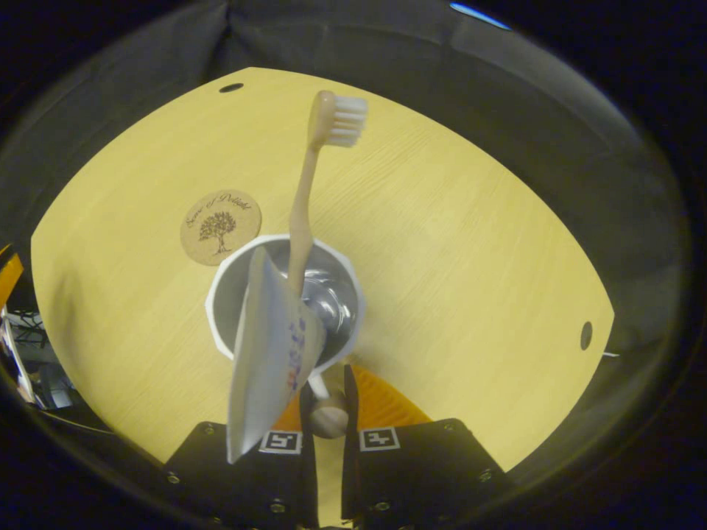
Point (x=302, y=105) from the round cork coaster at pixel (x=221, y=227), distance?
0.286 m
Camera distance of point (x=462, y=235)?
0.270 m
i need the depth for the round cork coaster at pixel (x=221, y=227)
0.234 m
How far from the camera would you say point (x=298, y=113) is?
0.316 m
